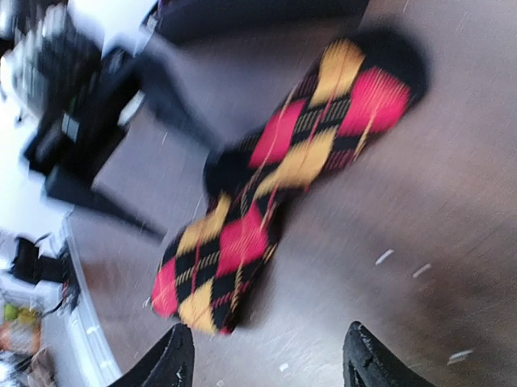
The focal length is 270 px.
To be level with the fabric near <367, 78>, the gripper must still advance 107mm.
I need to move sideways to line up with the fabric near <367, 78>, and the move is 64mm to the right.
